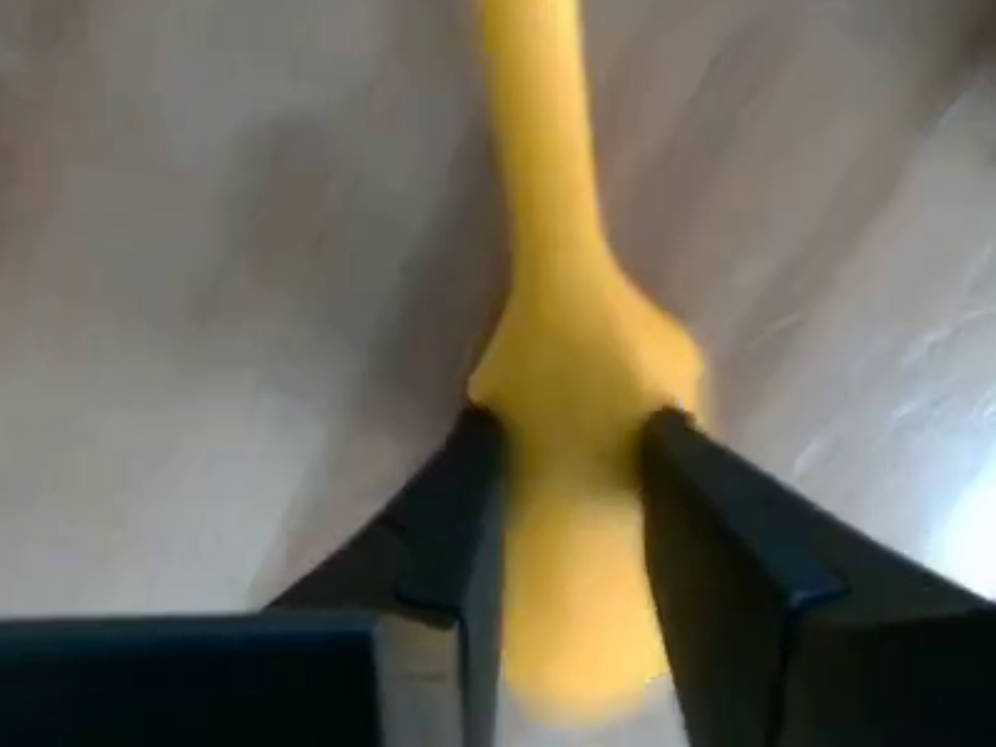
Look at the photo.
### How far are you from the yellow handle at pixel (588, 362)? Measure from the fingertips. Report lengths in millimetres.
Something like 21 mm.

